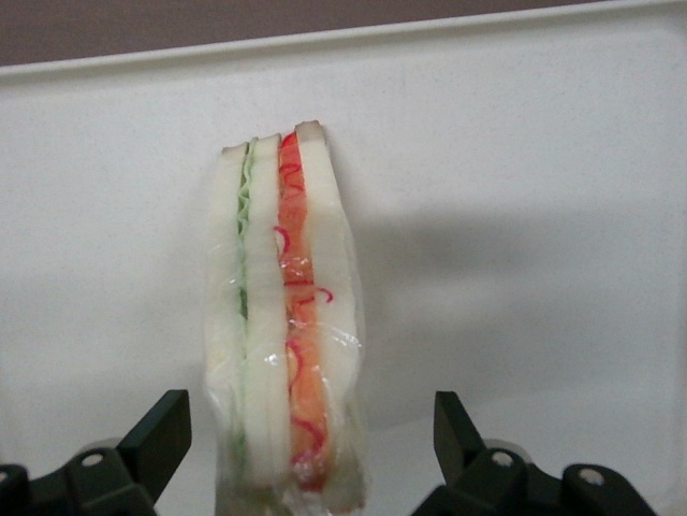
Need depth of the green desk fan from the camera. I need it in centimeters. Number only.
Not visible.
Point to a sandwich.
(282, 323)
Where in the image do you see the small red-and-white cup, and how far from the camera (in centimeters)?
Not found.
